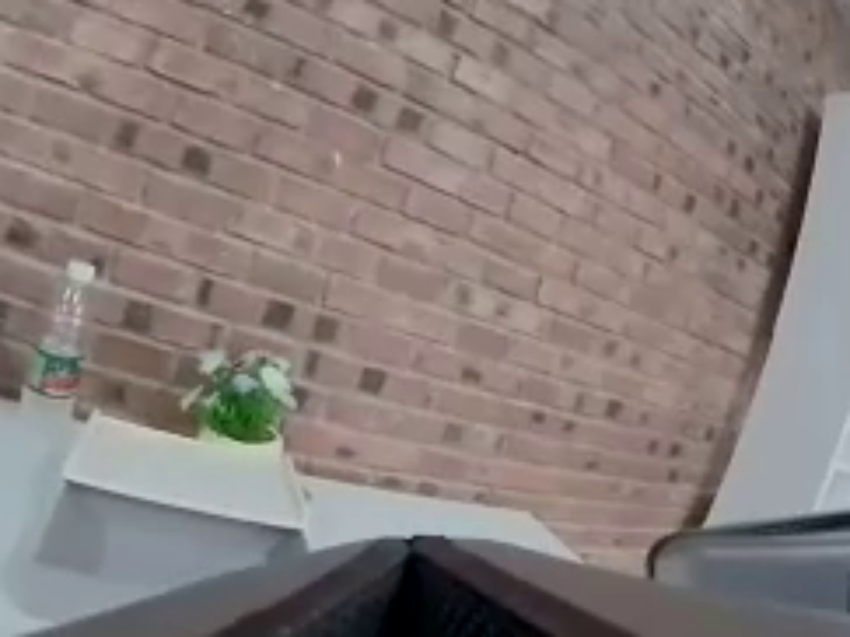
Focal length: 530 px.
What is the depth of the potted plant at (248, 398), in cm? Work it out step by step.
Physical span ≈ 13.4 cm
Edges: (192, 391), (296, 405)
Apparent span = sqrt((296 - 192)^2 + (405 - 391)^2) = 105 px
Depth = focal length * physical span / apparent span = 530 * 13.4 / 105 = 67.6 cm
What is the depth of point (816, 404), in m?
0.98
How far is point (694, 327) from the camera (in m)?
1.11
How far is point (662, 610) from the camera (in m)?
0.07
